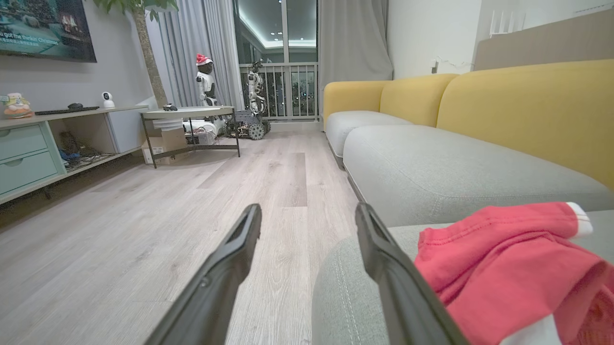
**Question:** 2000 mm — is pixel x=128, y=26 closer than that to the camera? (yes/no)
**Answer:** No.

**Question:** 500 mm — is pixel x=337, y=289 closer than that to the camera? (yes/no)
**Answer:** Yes.

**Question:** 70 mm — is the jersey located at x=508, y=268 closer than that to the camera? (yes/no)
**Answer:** No.

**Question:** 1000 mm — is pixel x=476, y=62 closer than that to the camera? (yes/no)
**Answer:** No.

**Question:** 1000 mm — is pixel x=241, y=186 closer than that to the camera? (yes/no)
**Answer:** No.

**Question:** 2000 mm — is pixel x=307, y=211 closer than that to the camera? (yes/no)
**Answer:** Yes.

